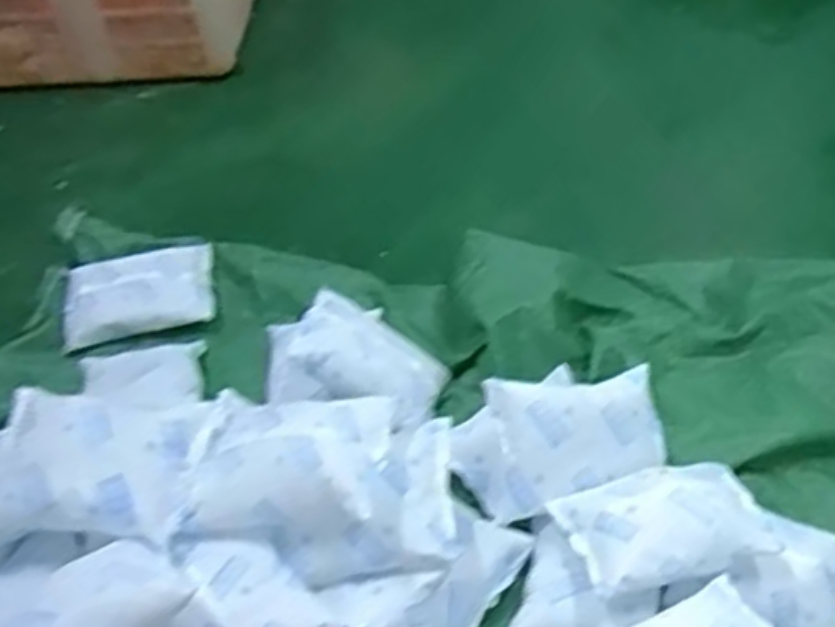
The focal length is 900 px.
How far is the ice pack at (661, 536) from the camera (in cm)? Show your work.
Edges: (578, 555), (753, 497)
Real size ≈ 14.3 cm
Size in the image = √((753 - 578)² + (555 - 497)²) = 184 px
Distance = focal length · real size / size in the image = 900 · 14.3 / 184 = 69.9 cm
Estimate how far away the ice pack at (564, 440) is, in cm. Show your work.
Edges: (503, 449), (652, 398)
Real size ≈ 13.0 cm
Size in the image = √((652 - 503)² + (449 - 398)²) = 157 px
Distance = focal length · real size / size in the image = 900 · 13.0 / 157 = 74.5 cm
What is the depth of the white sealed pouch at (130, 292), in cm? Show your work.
Edges: (63, 311), (212, 281)
Real size ≈ 16.3 cm
Size in the image = √((212 - 63)² + (311 - 281)²) = 152 px
Distance = focal length · real size / size in the image = 900 · 16.3 / 152 = 96.5 cm
